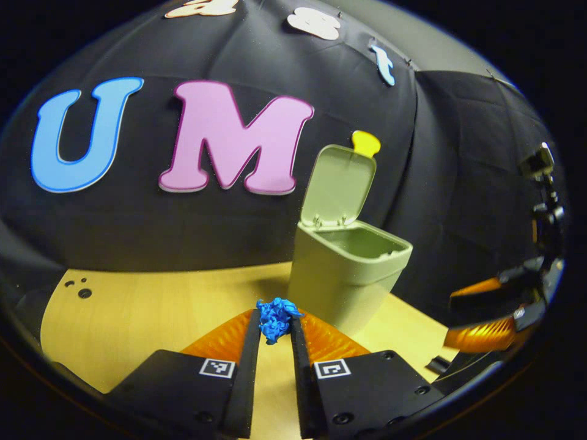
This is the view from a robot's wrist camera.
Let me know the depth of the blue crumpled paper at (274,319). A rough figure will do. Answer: 12 cm
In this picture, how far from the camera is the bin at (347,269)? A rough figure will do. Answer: 28 cm
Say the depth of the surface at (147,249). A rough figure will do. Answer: 41 cm
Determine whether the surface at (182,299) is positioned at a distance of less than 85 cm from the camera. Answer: yes
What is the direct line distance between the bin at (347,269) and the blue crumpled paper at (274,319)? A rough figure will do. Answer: 19 cm
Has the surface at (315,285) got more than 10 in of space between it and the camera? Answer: yes
